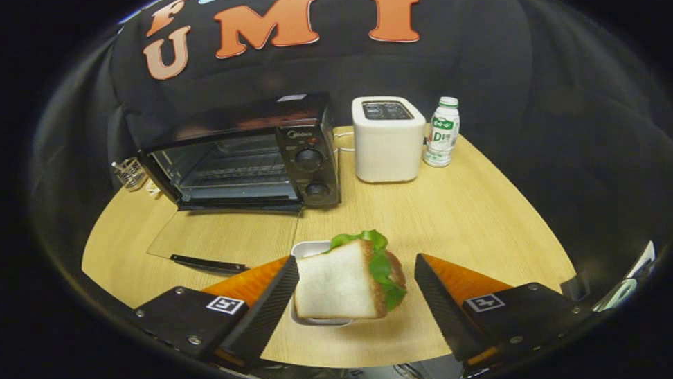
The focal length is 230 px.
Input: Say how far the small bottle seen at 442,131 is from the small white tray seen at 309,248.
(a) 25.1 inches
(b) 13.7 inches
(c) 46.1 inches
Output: (b)
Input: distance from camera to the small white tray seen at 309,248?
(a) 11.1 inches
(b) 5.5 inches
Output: (a)
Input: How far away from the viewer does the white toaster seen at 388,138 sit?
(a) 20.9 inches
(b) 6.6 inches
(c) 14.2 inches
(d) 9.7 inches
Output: (c)
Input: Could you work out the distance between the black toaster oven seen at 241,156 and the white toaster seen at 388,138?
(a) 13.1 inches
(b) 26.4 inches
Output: (a)
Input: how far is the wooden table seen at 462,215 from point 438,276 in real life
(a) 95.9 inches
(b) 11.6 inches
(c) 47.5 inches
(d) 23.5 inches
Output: (b)
